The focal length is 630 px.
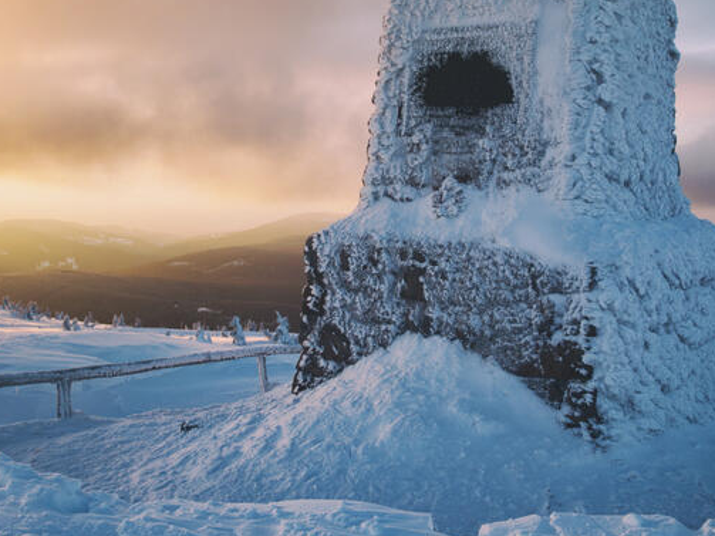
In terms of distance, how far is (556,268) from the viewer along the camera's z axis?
7.18 meters

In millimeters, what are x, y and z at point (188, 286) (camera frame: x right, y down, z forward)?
(-20687, 2002, 77827)

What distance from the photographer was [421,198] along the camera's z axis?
8783mm

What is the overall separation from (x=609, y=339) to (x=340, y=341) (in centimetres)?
352

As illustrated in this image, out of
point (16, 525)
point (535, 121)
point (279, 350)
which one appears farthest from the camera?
point (279, 350)

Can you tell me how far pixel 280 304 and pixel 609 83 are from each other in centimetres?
5782

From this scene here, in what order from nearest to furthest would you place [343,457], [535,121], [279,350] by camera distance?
[343,457], [535,121], [279,350]

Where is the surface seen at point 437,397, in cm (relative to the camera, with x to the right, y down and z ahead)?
(91, 143, 728)

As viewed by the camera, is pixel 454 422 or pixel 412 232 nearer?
pixel 454 422

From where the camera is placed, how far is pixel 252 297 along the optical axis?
231 feet

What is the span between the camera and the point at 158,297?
227 ft

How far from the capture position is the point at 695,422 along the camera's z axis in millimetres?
7941

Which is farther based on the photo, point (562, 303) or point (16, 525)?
point (562, 303)

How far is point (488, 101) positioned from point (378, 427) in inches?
174

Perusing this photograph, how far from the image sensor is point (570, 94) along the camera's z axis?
304 inches

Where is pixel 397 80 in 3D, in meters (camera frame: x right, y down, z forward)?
(0.59, -2.73, 8.93)

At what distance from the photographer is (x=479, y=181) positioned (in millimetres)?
8382

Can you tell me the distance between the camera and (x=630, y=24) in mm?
8156

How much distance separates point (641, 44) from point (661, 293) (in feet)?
11.2

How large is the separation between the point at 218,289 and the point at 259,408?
229 ft

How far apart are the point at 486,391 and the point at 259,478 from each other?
8.76 ft

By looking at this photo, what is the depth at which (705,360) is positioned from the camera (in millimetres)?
8356
